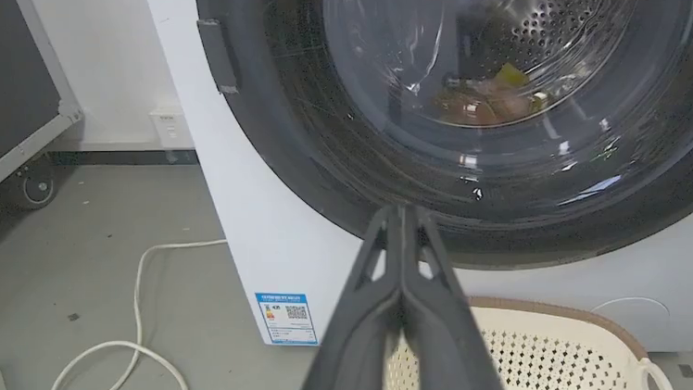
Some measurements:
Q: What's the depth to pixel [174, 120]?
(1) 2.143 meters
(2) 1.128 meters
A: 2
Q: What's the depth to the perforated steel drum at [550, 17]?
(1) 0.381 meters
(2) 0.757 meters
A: 1
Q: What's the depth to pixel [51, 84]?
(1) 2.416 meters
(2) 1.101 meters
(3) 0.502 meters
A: 2
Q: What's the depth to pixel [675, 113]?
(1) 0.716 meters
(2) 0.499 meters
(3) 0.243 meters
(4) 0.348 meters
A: 4
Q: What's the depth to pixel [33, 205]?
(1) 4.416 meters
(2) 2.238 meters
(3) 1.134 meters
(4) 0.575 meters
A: 3
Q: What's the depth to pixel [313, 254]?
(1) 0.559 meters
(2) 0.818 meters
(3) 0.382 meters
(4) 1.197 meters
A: 1
